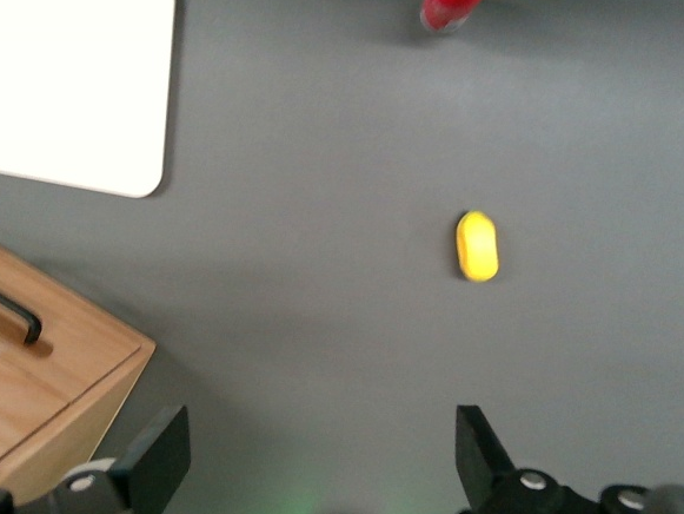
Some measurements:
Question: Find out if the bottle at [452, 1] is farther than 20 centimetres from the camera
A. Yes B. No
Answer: A

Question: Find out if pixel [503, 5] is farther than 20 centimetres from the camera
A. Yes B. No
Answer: A

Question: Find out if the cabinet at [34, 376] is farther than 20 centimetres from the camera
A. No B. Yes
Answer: B

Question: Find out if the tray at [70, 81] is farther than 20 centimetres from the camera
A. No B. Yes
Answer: B

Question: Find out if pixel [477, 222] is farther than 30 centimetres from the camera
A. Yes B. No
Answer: A

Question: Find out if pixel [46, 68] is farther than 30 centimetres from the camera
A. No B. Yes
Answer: B

